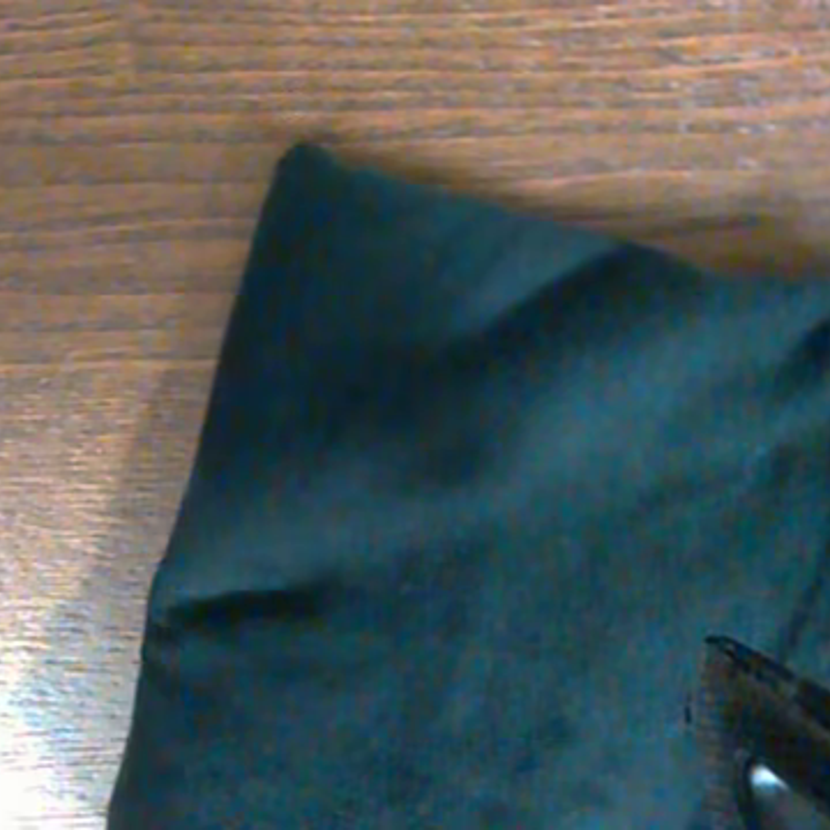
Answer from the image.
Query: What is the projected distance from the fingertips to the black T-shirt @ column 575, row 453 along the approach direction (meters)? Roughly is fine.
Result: approximately 0.05m
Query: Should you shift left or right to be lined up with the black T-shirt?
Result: right
